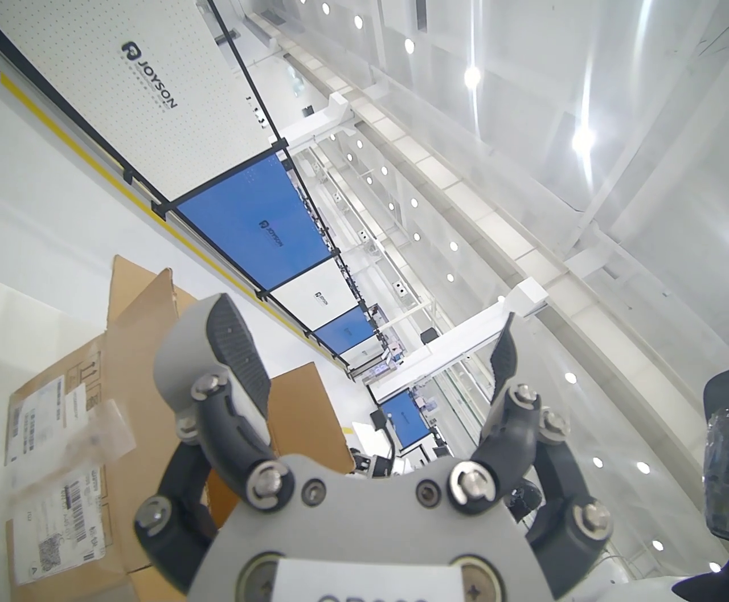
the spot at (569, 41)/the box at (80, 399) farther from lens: The spot at (569, 41)
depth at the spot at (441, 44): 15.6 ft
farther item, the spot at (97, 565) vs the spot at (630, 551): The spot at (630, 551)
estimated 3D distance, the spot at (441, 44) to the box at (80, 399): 22.3 ft
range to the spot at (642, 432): 15.8 ft
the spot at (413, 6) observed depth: 15.1 ft
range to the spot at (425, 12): 15.1 ft
